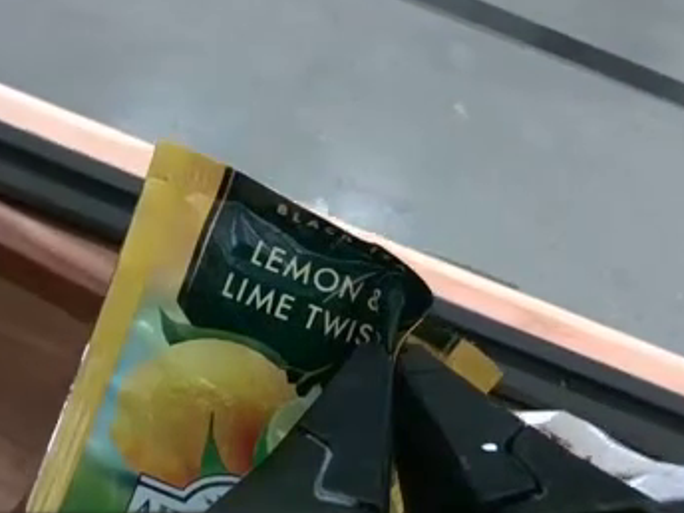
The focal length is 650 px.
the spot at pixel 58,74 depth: 1.17 m
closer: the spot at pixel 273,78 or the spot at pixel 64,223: the spot at pixel 64,223
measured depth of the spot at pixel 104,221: 0.20 m
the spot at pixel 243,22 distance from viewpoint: 1.30 m
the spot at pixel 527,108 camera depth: 1.33 m
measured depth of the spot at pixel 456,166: 1.24 m
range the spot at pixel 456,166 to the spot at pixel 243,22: 0.51 m
